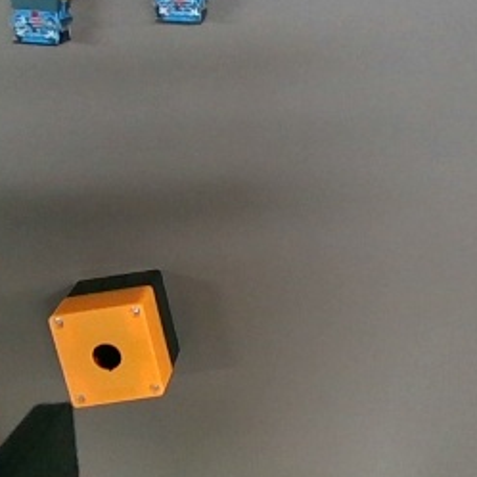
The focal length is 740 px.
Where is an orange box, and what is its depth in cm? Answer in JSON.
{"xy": [115, 340], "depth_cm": 55.0}
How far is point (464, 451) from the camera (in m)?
0.652
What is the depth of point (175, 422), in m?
0.641
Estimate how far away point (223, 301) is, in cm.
61.3
